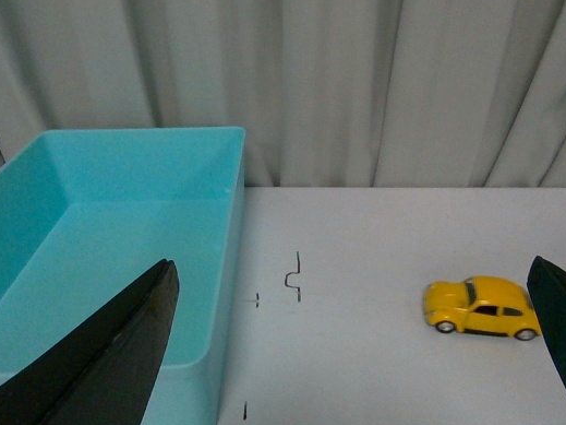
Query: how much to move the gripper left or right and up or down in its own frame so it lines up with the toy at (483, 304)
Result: Go 14.6 centimeters to the right and 22.0 centimeters down.
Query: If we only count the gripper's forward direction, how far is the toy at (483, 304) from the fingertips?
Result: 19.2 centimeters forward.
